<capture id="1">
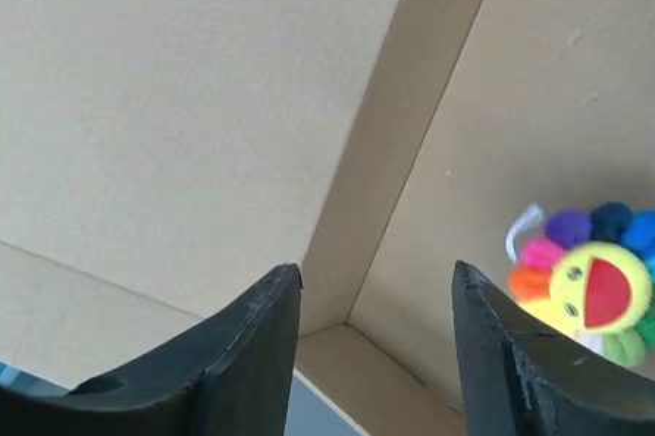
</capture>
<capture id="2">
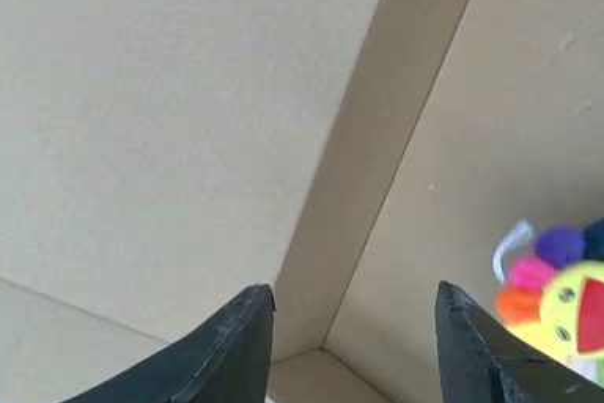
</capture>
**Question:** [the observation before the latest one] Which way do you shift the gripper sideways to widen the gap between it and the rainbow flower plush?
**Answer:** Left

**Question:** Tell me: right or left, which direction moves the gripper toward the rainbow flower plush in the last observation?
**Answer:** Right

